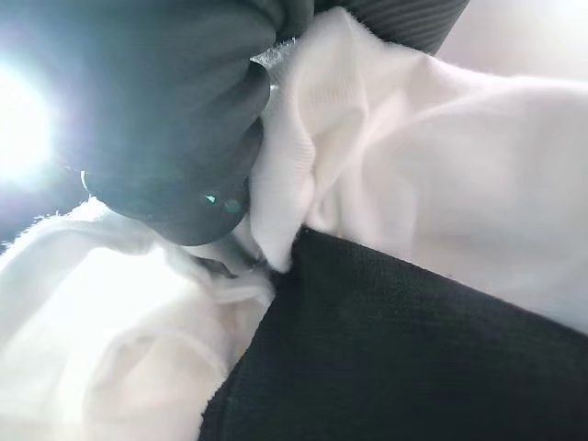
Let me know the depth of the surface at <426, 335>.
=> 5.8 centimeters
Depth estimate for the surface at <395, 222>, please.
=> 7.5 centimeters
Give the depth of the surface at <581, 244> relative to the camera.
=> 6.4 centimeters
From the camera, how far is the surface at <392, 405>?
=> 5.4 centimeters
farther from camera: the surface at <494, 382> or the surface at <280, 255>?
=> the surface at <280, 255>
